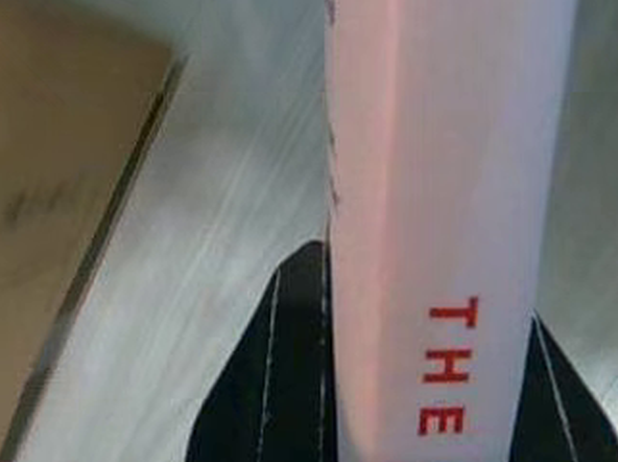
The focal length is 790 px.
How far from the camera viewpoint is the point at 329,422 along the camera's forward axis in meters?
0.072

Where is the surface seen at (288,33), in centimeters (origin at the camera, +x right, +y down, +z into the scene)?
(-1.5, -14.3, 55.8)

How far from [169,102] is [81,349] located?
19.5cm

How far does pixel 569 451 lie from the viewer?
0.072 metres

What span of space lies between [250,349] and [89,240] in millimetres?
459

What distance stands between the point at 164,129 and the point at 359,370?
0.526m

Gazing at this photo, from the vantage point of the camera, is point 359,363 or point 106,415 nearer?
point 359,363

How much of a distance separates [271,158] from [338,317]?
49.9 cm

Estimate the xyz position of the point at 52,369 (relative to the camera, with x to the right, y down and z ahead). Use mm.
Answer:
(-188, 101, 586)

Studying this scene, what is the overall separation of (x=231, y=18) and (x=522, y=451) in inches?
20.68

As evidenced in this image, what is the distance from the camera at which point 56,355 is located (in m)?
0.581

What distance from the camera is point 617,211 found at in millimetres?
522

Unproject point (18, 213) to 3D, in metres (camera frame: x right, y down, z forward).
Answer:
(-0.147, -0.009, 0.398)

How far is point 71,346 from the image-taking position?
1.934 feet

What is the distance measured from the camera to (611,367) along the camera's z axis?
20.48 inches

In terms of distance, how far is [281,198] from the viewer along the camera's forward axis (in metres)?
0.559

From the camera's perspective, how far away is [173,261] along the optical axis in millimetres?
578

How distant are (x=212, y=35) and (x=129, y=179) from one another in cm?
12.0

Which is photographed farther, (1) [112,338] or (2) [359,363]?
(1) [112,338]

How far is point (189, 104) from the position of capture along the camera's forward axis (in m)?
0.568
